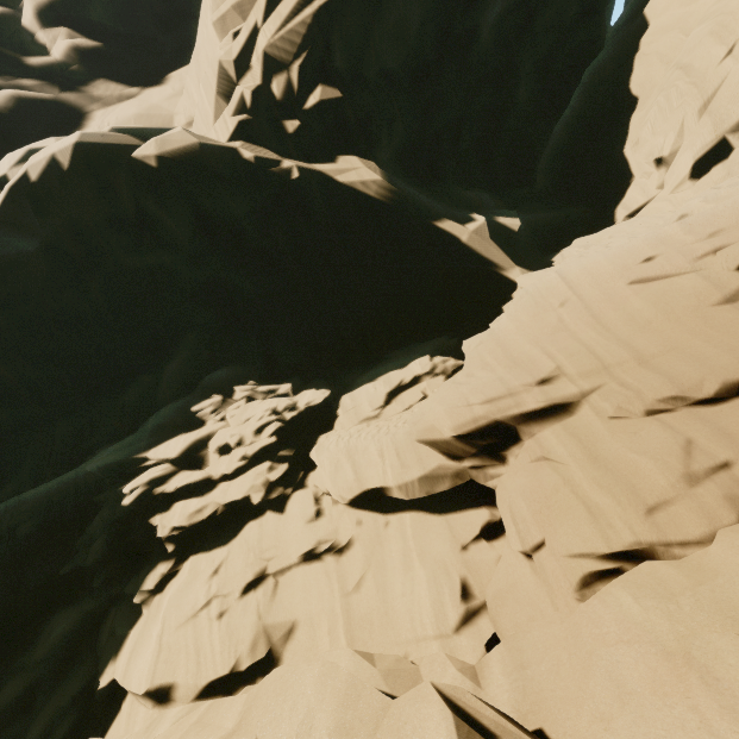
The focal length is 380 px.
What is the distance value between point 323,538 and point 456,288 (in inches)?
452

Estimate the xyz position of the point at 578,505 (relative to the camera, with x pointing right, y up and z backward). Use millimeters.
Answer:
(4248, -2754, -7735)

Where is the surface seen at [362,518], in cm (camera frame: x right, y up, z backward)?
(-20, -414, -1060)

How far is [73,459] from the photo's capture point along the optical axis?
1625cm

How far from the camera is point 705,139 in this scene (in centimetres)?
1380

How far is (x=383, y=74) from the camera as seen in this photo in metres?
20.5

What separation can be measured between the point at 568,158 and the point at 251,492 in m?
21.5

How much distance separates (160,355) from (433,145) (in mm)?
18342

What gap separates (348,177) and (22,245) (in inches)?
612

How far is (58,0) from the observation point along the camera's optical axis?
27.7 m

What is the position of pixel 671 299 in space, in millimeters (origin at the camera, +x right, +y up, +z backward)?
(7331, 1704, -9260)

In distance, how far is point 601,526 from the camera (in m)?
7.25

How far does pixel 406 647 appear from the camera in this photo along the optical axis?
321 inches

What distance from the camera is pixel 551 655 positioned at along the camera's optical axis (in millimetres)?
4249

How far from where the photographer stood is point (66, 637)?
11.3m

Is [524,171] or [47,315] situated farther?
[524,171]

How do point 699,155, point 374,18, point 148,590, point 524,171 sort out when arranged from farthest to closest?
point 524,171
point 374,18
point 699,155
point 148,590

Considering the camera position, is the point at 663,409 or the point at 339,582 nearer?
the point at 663,409

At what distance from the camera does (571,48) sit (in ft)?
78.2

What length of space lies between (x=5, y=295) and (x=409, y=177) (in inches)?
808

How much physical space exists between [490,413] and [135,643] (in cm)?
1082

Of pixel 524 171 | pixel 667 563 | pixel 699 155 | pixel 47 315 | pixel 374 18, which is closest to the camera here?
pixel 667 563

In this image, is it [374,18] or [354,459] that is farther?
[374,18]
